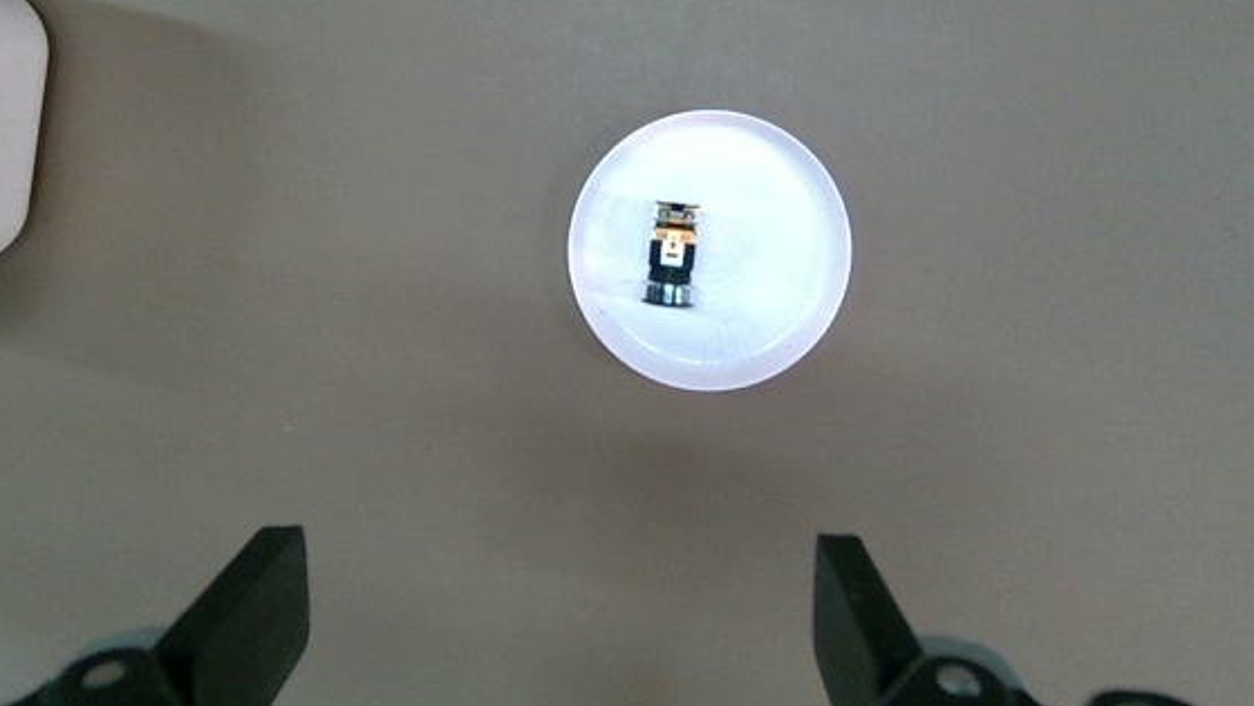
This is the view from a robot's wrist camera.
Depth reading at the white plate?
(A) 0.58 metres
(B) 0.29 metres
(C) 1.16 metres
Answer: A
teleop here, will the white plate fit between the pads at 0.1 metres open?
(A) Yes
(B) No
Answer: B
